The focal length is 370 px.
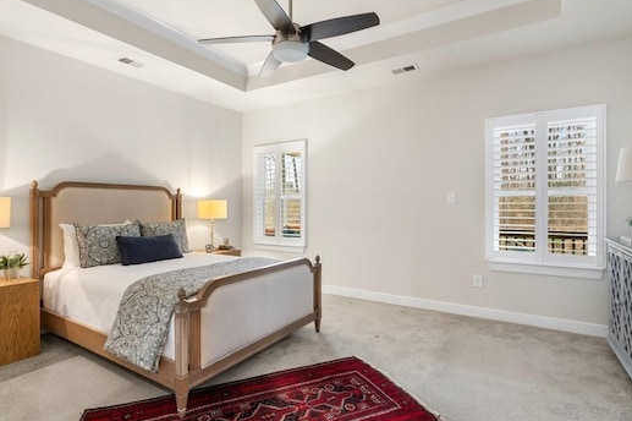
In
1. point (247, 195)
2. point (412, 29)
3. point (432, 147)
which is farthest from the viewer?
point (247, 195)

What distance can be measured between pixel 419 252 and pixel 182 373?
309 centimetres

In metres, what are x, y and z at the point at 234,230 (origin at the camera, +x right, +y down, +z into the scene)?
(-1.32, 0.32, 5.84)

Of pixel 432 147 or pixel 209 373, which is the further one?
pixel 432 147

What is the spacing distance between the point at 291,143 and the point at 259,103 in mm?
747

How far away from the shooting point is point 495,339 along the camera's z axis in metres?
3.42

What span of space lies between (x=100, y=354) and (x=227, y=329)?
43.5 inches

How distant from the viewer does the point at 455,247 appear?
4241 millimetres

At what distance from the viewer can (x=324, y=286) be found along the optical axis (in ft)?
17.0

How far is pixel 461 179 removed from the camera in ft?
13.8

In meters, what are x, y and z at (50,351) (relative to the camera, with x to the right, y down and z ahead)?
(-2.26, 1.20, 3.04)

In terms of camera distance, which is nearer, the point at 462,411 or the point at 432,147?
the point at 462,411

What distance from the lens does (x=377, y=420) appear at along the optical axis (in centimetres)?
213

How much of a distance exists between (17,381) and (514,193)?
4.61 meters

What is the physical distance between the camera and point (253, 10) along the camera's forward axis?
3.43 meters

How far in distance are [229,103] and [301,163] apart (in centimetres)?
137

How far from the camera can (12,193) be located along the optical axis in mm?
3278

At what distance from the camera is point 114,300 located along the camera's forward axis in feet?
8.66

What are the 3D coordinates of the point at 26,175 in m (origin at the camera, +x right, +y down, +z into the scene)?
(-2.73, -0.33, 3.37)

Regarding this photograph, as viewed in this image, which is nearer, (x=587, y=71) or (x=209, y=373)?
(x=209, y=373)

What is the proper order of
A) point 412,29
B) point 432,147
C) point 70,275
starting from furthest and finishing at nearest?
point 432,147
point 412,29
point 70,275

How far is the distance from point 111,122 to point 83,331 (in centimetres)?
236

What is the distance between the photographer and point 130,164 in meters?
4.31
